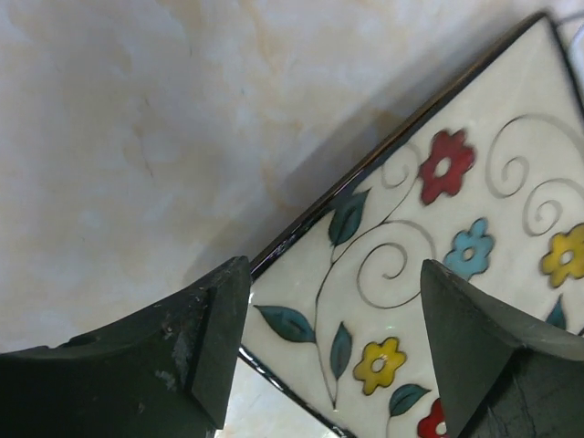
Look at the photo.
**Could you estimate how far the square floral plate near (477, 192) is from the fingertips of the gripper? Answer in meters. Format: JSON**
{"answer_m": 0.101}

